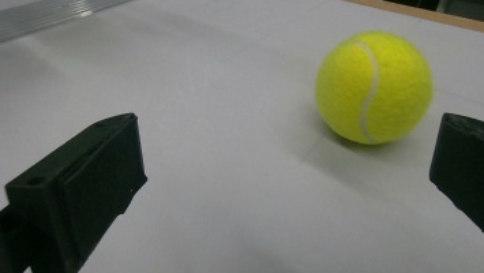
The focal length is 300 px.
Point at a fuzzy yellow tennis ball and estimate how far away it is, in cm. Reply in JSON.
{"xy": [375, 79], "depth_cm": 14.8}
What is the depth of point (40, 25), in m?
0.32
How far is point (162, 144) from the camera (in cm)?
18.7
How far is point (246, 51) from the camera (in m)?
0.28
